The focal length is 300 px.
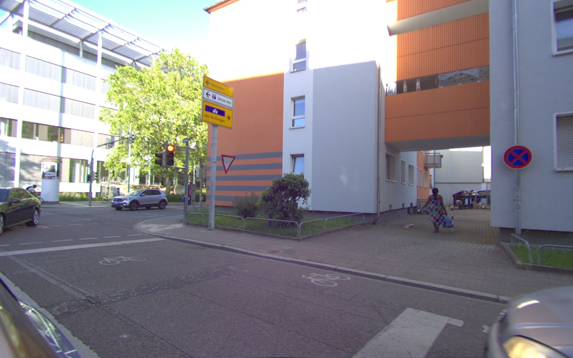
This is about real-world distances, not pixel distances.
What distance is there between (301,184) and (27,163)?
129ft

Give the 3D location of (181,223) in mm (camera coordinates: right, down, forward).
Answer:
(-4518, 1989, 13368)

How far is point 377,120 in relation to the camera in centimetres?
1288

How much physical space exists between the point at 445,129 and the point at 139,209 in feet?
65.2

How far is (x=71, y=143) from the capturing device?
1524 inches

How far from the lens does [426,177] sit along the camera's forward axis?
27.0 metres

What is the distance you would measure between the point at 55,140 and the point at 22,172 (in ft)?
23.7

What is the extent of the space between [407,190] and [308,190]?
10808 millimetres

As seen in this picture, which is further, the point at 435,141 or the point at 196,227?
the point at 435,141

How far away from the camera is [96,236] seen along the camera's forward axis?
963cm

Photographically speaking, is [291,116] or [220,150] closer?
[291,116]

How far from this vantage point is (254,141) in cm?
1591

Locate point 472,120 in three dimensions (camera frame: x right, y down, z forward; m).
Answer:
(7.65, -2.26, 11.97)

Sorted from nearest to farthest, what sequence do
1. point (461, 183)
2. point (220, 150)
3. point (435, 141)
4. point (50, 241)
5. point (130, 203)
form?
point (50, 241)
point (435, 141)
point (220, 150)
point (130, 203)
point (461, 183)

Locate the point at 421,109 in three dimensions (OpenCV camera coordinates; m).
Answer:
(6.11, -2.90, 13.01)

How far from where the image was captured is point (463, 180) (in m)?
30.5

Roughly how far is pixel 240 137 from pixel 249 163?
1586 mm

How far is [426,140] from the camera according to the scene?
1318 cm

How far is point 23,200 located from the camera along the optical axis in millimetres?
10231

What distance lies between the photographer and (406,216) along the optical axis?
1781 centimetres

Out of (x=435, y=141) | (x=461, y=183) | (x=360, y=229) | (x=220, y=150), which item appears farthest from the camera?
(x=461, y=183)

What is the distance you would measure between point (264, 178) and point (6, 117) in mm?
35323

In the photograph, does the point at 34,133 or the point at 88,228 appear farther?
the point at 34,133
